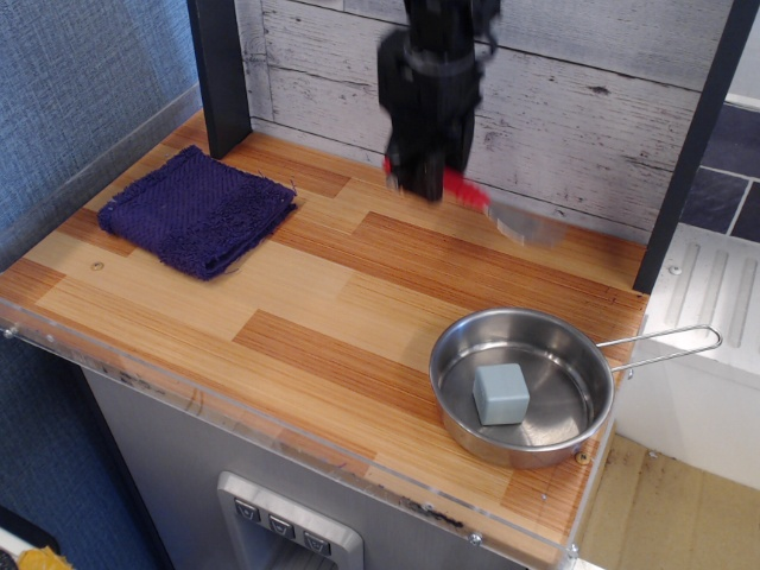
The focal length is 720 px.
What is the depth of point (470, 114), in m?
0.47
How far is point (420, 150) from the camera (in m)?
0.45
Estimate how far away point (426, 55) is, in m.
0.41
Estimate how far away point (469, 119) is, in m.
0.47
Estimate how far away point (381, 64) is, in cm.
43.2
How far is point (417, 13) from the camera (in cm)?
39.1
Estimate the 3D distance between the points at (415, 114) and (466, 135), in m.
0.04
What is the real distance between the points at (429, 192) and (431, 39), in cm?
10.6
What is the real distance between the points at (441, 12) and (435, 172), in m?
0.10
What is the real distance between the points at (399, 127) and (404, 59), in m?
0.04
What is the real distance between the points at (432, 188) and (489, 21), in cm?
10.9
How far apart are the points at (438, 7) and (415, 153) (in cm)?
9.5
